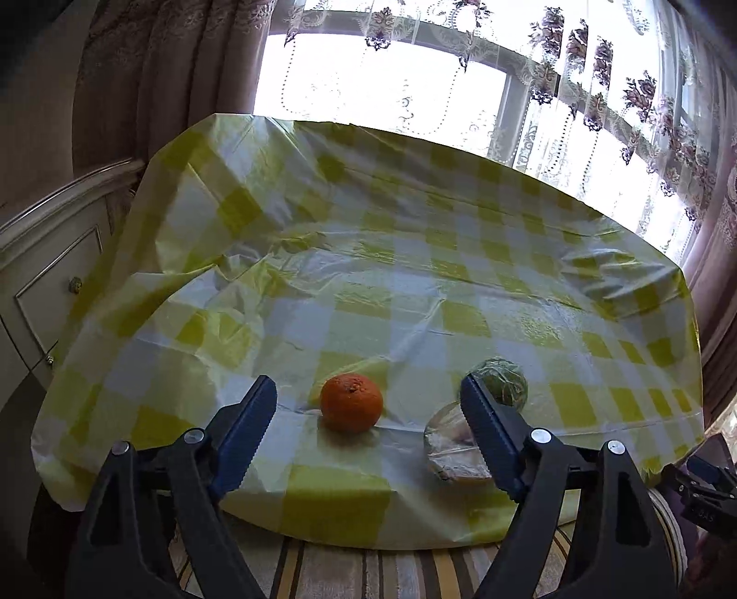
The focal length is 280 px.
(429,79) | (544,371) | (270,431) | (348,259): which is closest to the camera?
(270,431)

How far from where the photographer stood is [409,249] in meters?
0.43

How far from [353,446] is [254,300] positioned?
0.560 ft

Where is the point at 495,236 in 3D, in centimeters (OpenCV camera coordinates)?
(24.7, -13.8, 51.1)

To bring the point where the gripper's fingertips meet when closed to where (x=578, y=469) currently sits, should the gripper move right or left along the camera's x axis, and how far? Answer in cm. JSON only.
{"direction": "right", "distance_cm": 5.7}

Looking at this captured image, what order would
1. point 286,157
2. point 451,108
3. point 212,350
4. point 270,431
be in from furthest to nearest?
point 451,108 → point 286,157 → point 212,350 → point 270,431

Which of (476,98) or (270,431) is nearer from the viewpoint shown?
(270,431)

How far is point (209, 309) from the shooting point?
21.9 centimetres

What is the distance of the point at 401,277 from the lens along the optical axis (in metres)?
0.35

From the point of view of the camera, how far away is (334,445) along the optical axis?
164 mm

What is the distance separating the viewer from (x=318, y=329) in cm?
25.3

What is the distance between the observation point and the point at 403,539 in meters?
0.12

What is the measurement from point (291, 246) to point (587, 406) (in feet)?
1.34

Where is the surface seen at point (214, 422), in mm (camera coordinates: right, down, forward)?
(-49, 37, 75)

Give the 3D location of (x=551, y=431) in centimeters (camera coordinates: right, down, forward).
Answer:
(16.0, 11.1, 19.6)

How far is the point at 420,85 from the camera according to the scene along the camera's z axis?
1.603 feet

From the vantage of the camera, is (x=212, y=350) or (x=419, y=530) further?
(x=212, y=350)

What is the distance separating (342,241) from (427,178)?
10.74 inches

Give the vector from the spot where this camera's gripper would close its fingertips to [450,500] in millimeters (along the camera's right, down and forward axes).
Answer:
(52, 90, 16)

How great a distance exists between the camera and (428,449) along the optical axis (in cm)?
15.2

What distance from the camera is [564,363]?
0.27 meters

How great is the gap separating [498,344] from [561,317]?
0.545 ft

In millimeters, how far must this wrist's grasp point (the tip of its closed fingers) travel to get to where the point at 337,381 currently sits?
52

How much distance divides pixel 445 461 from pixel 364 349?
0.402ft

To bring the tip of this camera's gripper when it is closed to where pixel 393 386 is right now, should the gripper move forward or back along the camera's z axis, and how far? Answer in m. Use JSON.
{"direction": "forward", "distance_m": 0.086}

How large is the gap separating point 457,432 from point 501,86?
0.79 meters
